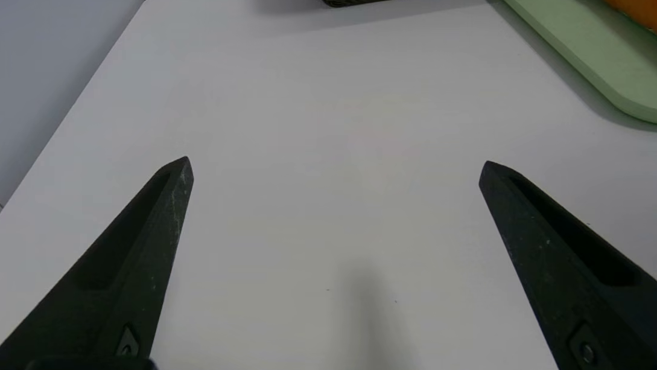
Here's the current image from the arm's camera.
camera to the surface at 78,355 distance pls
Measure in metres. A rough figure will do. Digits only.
0.06
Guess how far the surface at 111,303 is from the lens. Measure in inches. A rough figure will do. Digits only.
3
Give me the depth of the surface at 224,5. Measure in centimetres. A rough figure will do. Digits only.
49
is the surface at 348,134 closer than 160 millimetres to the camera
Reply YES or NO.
NO.
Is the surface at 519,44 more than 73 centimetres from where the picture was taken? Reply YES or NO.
NO.
